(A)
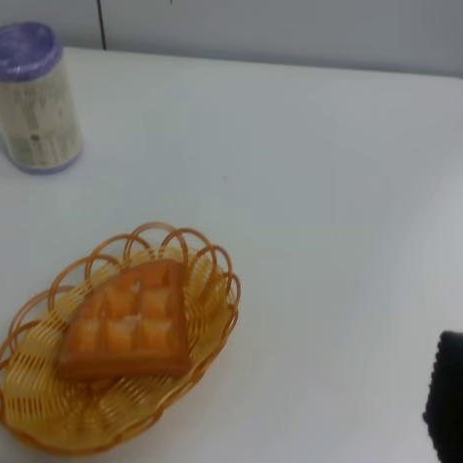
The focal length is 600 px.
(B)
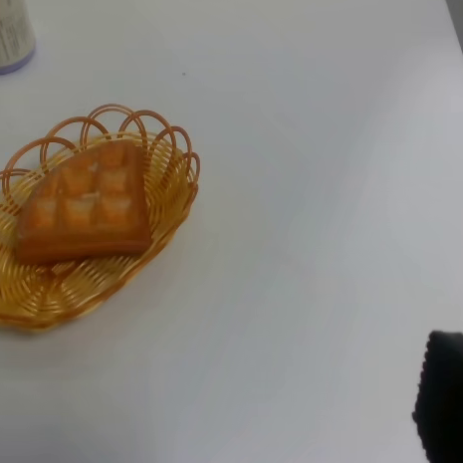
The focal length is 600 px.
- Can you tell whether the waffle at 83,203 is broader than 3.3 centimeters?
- Yes
